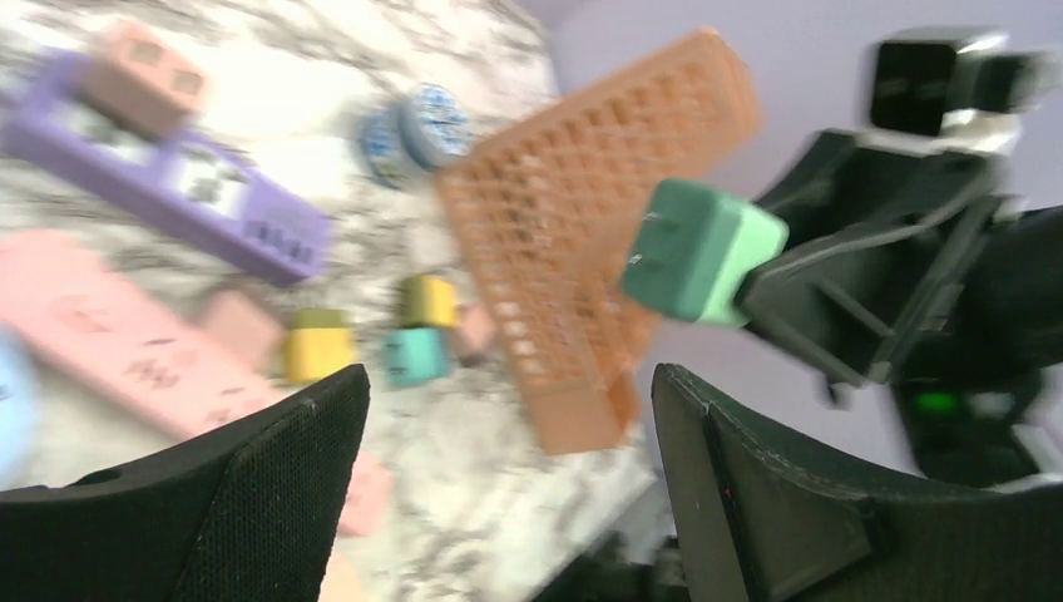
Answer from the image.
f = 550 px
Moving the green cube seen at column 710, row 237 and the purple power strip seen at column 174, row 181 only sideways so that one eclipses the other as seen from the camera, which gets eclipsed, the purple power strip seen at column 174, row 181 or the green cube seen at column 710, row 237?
The purple power strip.
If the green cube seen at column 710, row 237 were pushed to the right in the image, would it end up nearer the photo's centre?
No.
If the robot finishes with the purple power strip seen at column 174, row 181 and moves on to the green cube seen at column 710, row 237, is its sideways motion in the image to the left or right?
Right.
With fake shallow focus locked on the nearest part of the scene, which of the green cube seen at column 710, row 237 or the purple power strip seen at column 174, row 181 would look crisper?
The green cube.
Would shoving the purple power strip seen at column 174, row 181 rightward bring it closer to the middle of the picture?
Yes.
